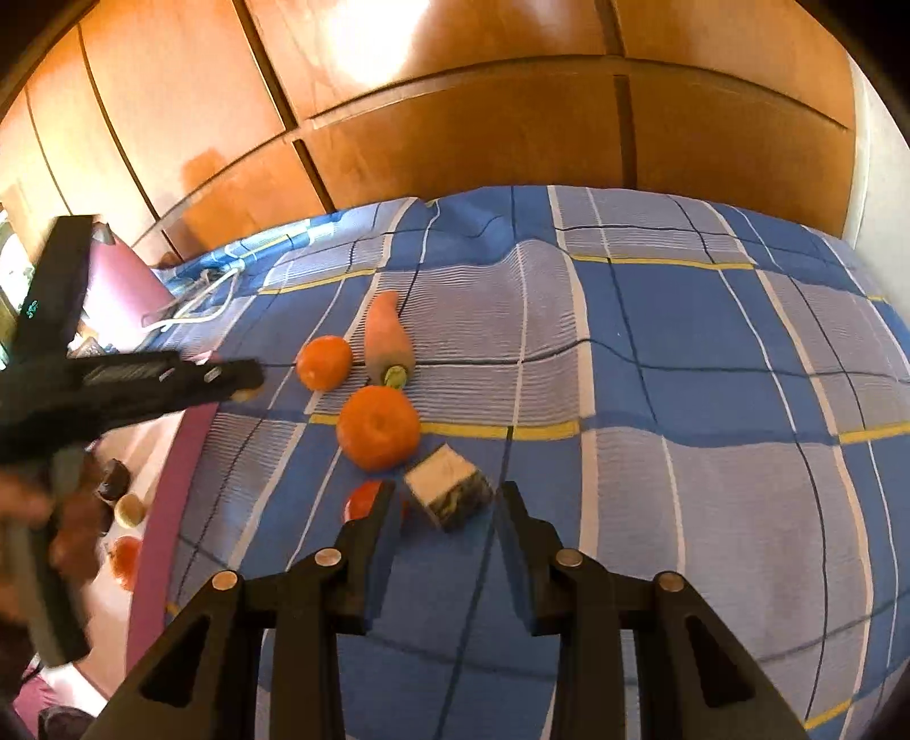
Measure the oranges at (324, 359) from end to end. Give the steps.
Physical span ≈ 3.7 cm
Opposite edges: (324, 336), (324, 393)
Span in pixels = 393 - 336 = 57 px
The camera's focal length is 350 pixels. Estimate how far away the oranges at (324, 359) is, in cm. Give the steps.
Depth = focal length * physical span / span in pixels = 350 * 3.7 / 57 = 22.7 cm
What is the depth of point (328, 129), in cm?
31.9
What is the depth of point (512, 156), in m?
0.32
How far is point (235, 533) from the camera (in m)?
0.17
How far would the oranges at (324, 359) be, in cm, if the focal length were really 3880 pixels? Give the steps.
Depth = focal length * physical span / span in pixels = 3880 * 3.7 / 57 = 251.9 cm
